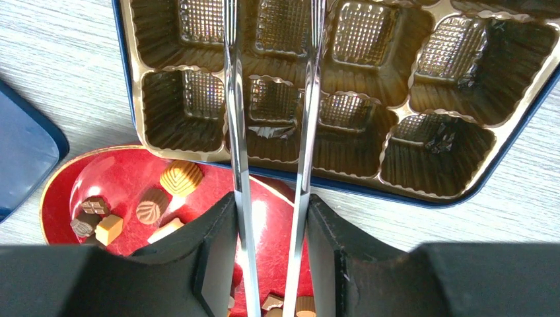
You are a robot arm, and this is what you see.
In which lateral direction, left or right, does the chocolate @ 154,201 sit relative to the gripper?
left
By how much should the gripper move forward to bring its tips level with the blue lid @ 34,142 (mm)?
92
How far does the hand have to reach forward to get level with the chocolate @ 154,201 (mm)?
49
Please estimate the fingertips' distance from the red plate @ 111,173. I need it in mm.
177
So is the blue lid @ 34,142 left of the fingers, or right of them?
left
